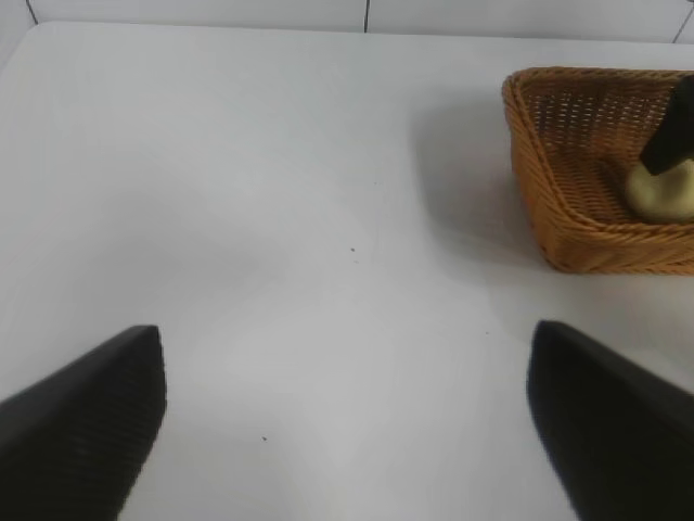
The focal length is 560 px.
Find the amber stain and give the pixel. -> No amber stain in view, so I can't say.
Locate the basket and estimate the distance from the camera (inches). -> (521, 131), 18 inches
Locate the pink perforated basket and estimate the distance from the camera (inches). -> I can't spot any pink perforated basket.
